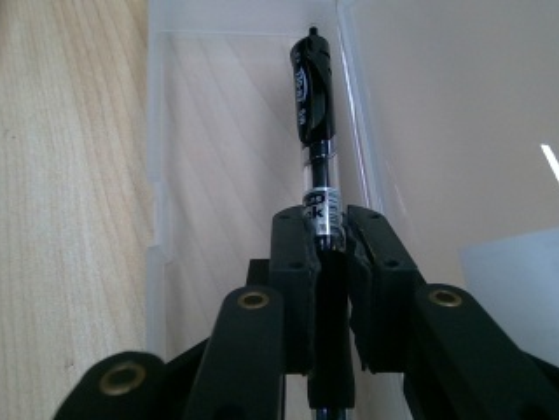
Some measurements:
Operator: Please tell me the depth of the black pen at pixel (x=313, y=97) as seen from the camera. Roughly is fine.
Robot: Estimated at 4 in.
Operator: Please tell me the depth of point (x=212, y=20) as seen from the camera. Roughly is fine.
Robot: Estimated at 6 in.
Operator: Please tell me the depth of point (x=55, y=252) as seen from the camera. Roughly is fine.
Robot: Estimated at 5 in.
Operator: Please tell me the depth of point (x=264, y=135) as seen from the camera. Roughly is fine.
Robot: Estimated at 6 in.
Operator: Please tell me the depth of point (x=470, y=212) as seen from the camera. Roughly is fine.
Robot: Estimated at 6 in.
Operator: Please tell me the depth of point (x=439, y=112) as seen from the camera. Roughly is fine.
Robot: Estimated at 7 in.
